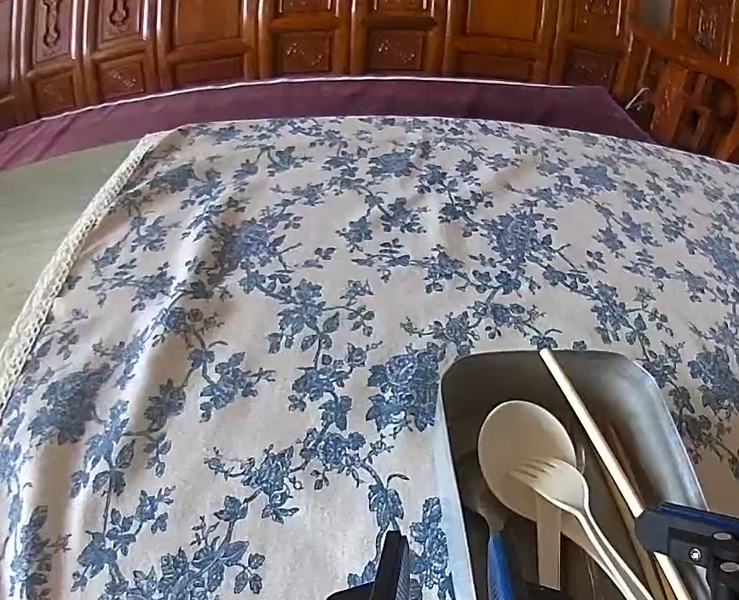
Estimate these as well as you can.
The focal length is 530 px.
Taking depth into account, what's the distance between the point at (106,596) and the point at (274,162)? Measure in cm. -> 45.2
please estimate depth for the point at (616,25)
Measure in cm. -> 110.8
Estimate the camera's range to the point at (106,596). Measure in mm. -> 217
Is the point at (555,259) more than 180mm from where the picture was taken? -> Yes.
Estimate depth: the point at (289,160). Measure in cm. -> 55.8
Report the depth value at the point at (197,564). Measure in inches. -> 9.1
